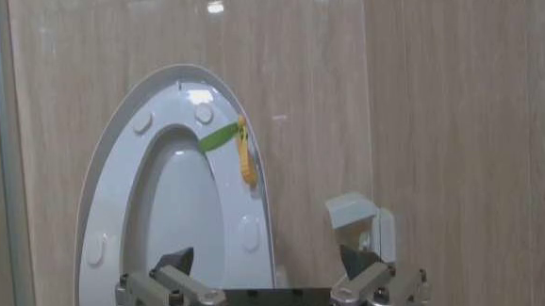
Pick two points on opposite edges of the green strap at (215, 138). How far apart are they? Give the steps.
Real span ≈ 7.9 cm
Endpoints: (201, 147), (237, 127)
Span in the image = √((237 - 201)² + (147 - 127)²) = 41 px
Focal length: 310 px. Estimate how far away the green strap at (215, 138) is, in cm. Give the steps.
Depth = focal length × real span / span in the image = 310 × 7.9 / 41 = 59.7 cm
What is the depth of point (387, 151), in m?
0.753
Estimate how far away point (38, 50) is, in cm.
94.0
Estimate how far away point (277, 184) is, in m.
0.908
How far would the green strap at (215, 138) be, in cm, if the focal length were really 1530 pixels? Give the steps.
Depth = focal length × real span / span in the image = 1530 × 7.9 / 41 = 294.8 cm
